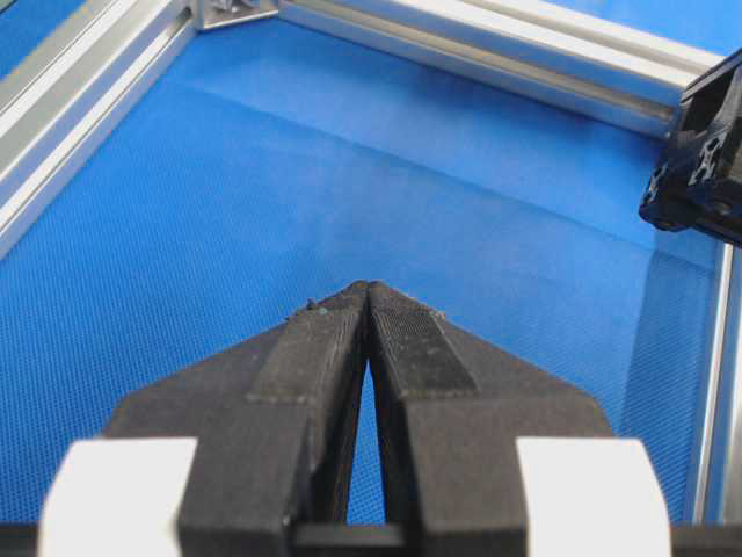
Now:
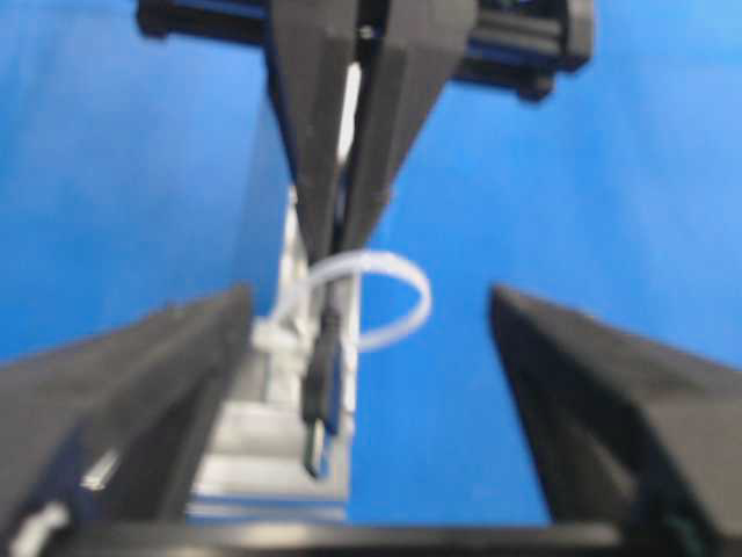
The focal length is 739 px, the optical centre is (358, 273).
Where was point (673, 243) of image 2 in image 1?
out of view
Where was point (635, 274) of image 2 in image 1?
out of view
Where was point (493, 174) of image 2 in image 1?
out of view
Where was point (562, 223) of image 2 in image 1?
out of view
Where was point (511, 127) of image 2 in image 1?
out of view
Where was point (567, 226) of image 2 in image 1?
out of view
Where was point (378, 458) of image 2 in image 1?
out of view
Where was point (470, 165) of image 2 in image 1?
out of view
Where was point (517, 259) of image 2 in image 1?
out of view
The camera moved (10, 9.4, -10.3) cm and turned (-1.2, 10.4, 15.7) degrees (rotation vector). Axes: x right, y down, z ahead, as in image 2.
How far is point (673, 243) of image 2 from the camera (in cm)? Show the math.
In image 1: out of view, so can't triangulate
Estimated depth ≈ 33.0 cm
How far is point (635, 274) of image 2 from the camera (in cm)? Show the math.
In image 1: out of view, so can't triangulate
Estimated depth ≈ 31.9 cm
